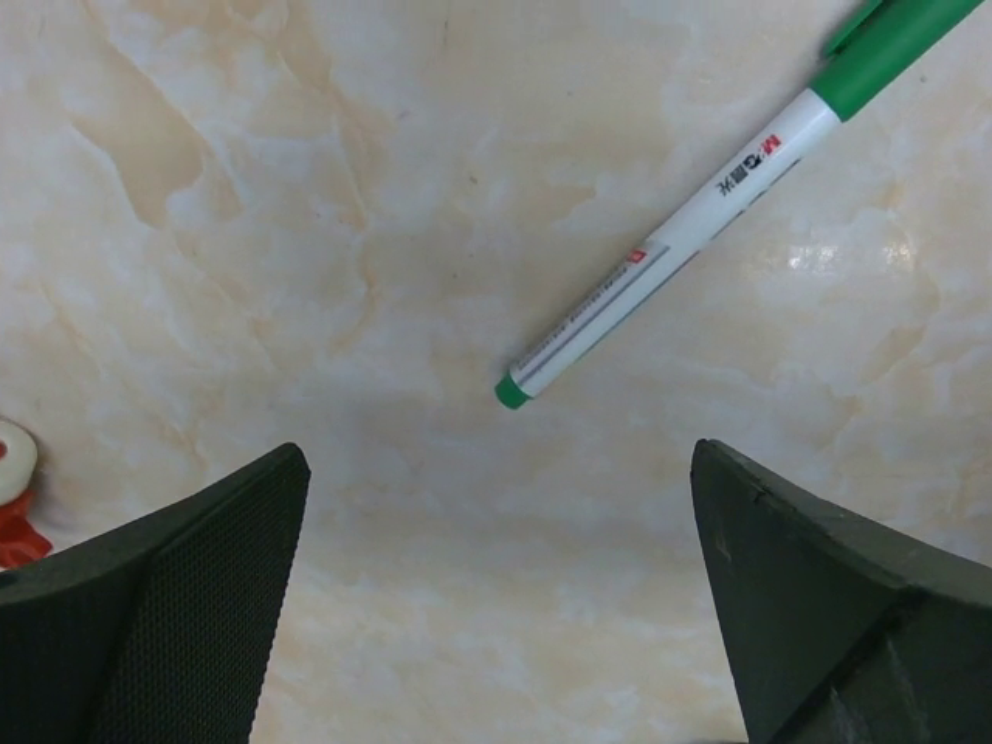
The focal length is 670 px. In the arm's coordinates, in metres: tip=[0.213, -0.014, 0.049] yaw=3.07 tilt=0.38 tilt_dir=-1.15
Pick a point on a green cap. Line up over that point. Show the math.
Green cap: at (873, 58)
Spot straight below the gripper: (520, 389)
Error right in the picture ≈ 0.065 m
Error up in the picture ≈ 0.080 m
Picture right, in the arm's axes = (cos(yaw), sin(yaw)) = (cos(3.07), sin(3.07)) = (-0.997, 0.072)
Picture up, in the arm's axes = (-sin(yaw), cos(yaw)) = (-0.072, -0.997)
Move = error right × picture right + error up × picture up = 0.065 × (-0.997, 0.072) + 0.080 × (-0.072, -0.997) = (-0.071, -0.075) m
Goal = tip + move = (0.213, -0.014) + (-0.071, -0.075) = (0.142, -0.089) m
Length of the move = √((-0.071)² + (-0.075)²) = 0.103 m
Lined up before moving (within 0.02 m)? 0.103 ≥ 0.02, so no
